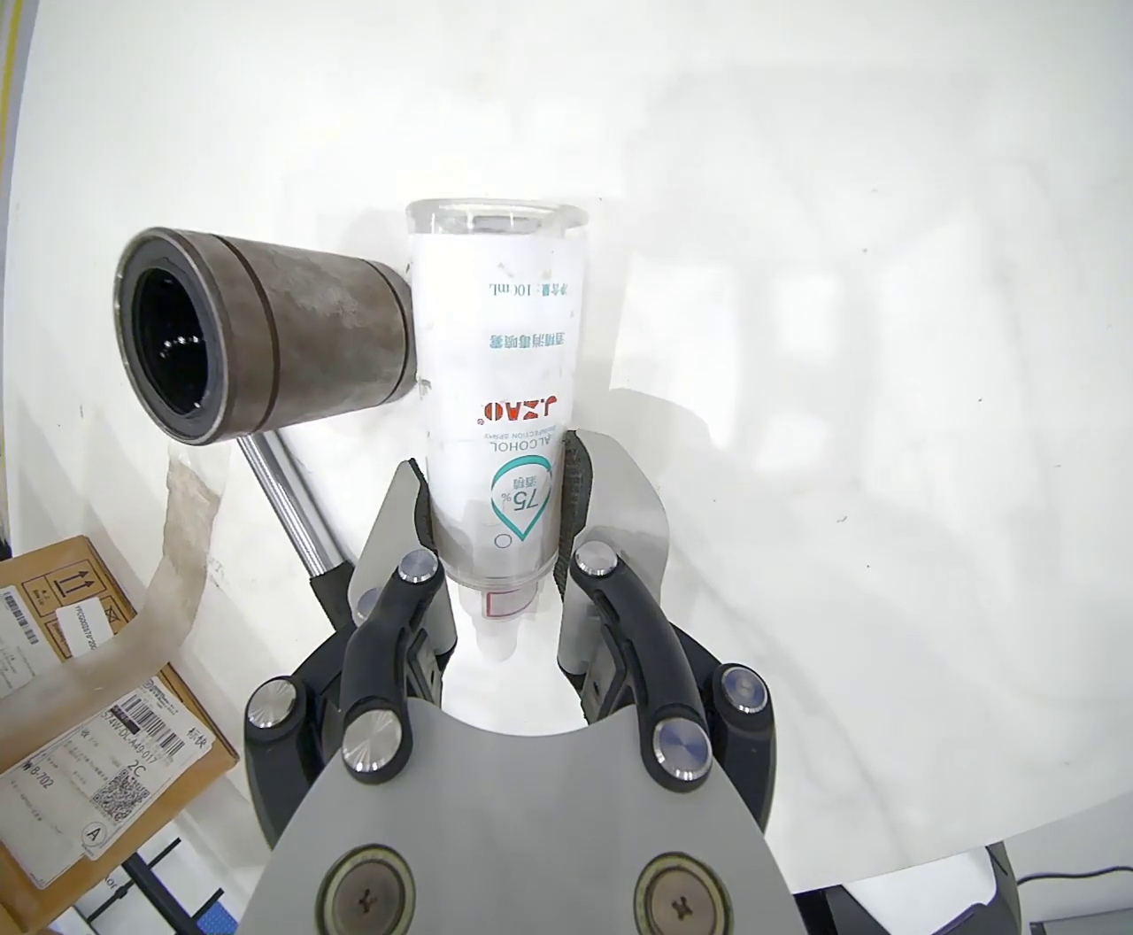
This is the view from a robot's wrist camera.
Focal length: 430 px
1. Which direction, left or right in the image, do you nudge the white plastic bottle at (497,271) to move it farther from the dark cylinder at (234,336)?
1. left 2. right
2
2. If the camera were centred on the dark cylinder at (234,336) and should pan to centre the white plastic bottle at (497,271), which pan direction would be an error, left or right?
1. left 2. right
1
